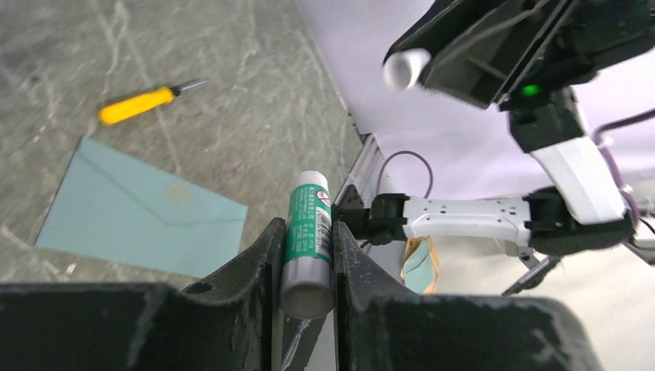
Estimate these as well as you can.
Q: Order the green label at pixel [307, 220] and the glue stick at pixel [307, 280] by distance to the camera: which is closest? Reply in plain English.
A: Of the green label at pixel [307, 220] and the glue stick at pixel [307, 280], the one in front from the camera's view is the glue stick.
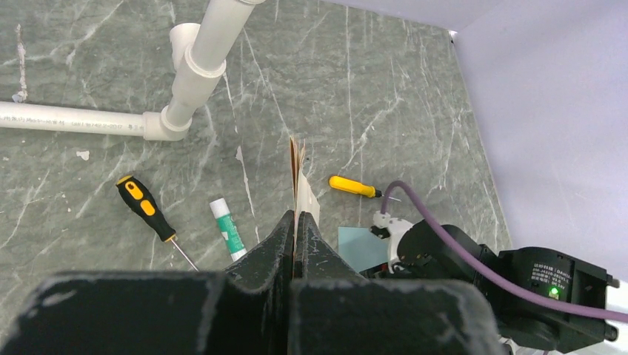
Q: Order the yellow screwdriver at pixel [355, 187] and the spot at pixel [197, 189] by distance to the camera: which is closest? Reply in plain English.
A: Of the yellow screwdriver at pixel [355, 187] and the spot at pixel [197, 189], the one in front from the camera's view is the spot at pixel [197, 189].
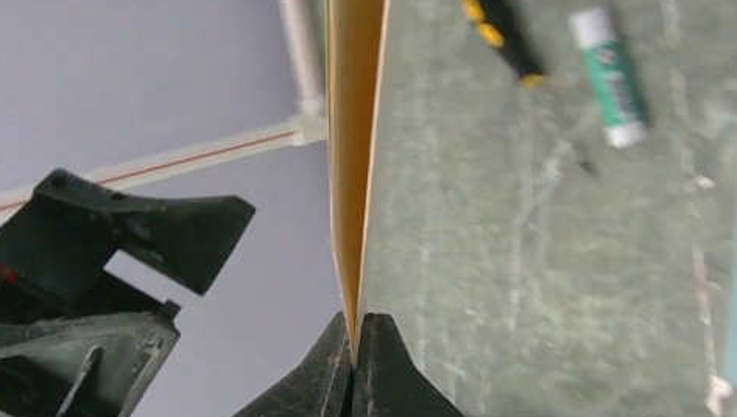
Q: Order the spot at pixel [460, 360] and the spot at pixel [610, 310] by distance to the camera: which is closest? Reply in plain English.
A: Of the spot at pixel [460, 360] and the spot at pixel [610, 310], the one in front from the camera's view is the spot at pixel [610, 310].
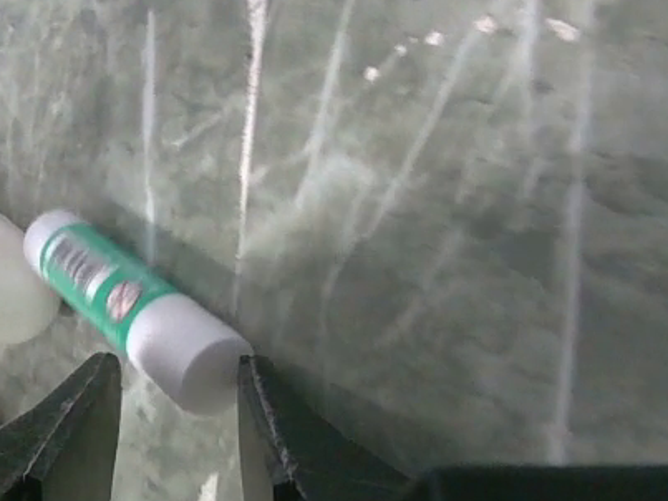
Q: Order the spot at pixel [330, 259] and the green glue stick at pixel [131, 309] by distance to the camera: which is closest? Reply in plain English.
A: Of the spot at pixel [330, 259] and the green glue stick at pixel [131, 309], the one in front from the camera's view is the spot at pixel [330, 259].
